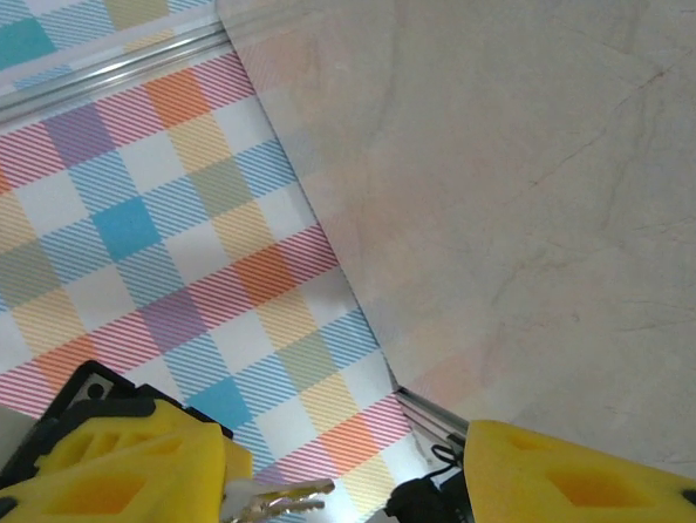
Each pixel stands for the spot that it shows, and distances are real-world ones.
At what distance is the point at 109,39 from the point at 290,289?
1.624ft

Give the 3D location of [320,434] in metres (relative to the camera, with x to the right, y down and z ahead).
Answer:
(-0.050, 0.315, 0.831)

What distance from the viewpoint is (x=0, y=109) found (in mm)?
719

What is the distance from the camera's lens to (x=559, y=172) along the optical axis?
259 mm

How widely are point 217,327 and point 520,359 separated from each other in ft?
1.821

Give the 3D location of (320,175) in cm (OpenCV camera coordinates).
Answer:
(-4.0, -12.3, 66.1)

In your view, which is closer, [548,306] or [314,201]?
[548,306]

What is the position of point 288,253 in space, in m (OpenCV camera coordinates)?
(-0.108, -0.014, 0.838)

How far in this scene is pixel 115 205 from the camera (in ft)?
2.530

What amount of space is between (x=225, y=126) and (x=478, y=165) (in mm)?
619

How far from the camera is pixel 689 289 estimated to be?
21.9 cm

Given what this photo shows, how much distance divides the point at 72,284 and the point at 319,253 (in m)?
0.422

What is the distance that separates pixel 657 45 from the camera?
0.606ft

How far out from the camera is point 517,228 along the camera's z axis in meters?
0.314

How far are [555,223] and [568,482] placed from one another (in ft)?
0.771

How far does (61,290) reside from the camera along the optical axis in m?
0.742

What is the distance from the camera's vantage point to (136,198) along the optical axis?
780mm

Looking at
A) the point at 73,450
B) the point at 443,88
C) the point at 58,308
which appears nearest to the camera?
the point at 73,450

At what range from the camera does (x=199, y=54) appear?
2.691 feet

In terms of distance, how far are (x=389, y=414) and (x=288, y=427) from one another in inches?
7.54

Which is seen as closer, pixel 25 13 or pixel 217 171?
pixel 25 13

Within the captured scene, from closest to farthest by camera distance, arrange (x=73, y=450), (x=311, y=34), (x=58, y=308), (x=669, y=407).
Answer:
1. (x=73, y=450)
2. (x=669, y=407)
3. (x=311, y=34)
4. (x=58, y=308)

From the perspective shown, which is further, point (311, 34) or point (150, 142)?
point (150, 142)
